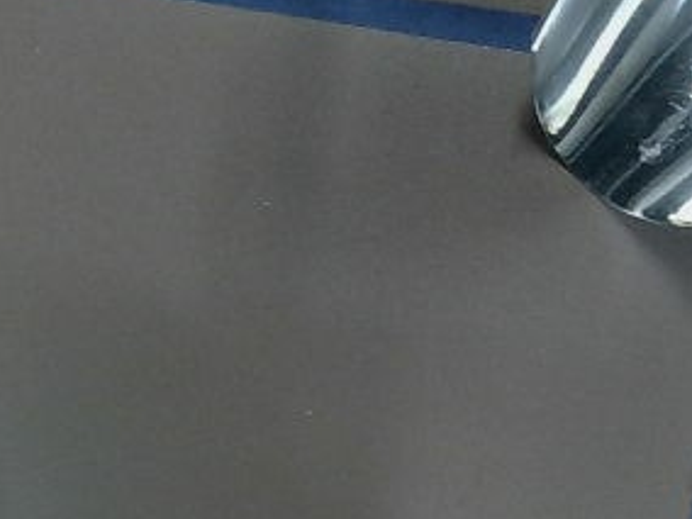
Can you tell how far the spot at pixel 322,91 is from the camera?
around 0.312 m
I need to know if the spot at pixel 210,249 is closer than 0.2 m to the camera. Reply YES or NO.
NO
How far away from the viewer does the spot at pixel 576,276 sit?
around 0.305 m
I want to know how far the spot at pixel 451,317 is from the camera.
around 0.308 m
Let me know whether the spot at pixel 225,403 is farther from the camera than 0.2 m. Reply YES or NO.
YES
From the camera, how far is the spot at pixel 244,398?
around 0.313 m
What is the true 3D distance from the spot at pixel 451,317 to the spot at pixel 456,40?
around 0.076 m
